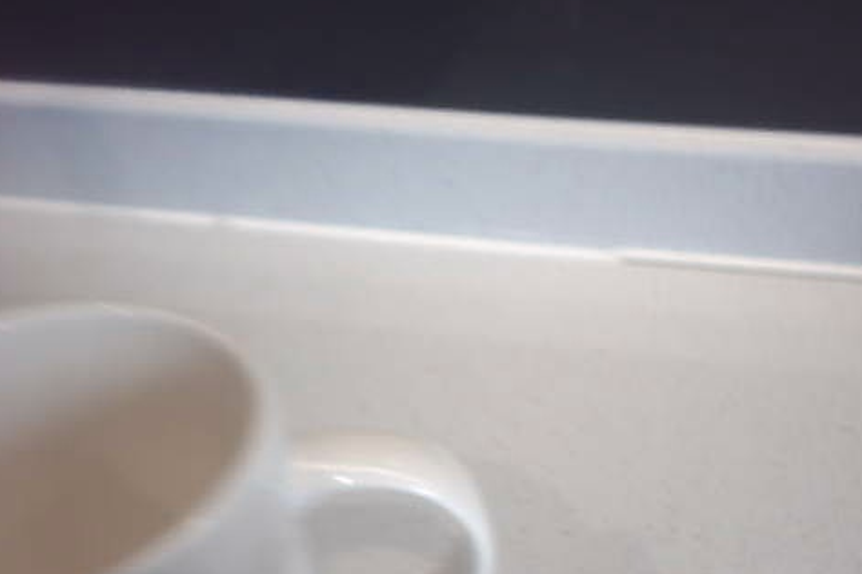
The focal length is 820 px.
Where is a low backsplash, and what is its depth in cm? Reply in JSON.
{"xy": [511, 173], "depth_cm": 36.4}
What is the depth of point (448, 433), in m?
0.282
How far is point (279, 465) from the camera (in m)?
0.145
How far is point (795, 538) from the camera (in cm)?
24.5
